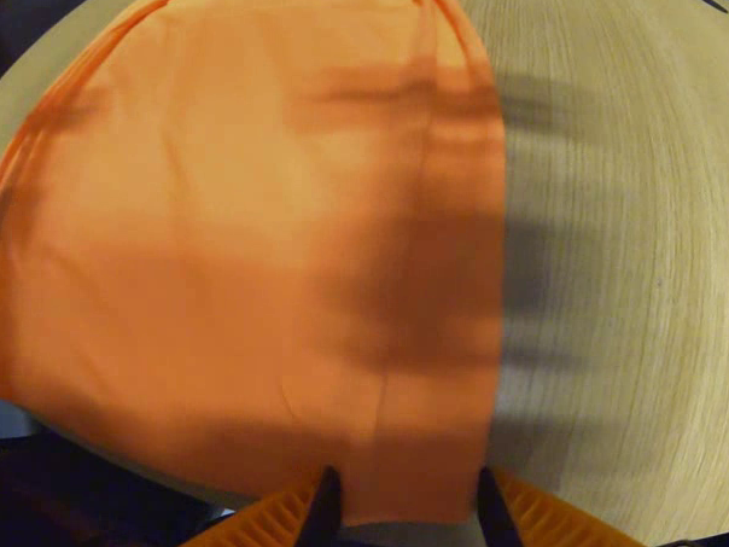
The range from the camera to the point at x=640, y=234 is 5 inches.
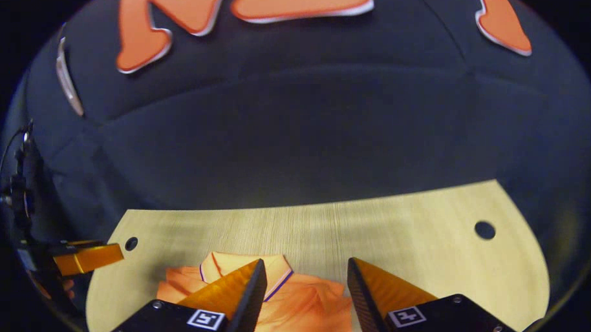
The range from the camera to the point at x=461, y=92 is 9 inches.
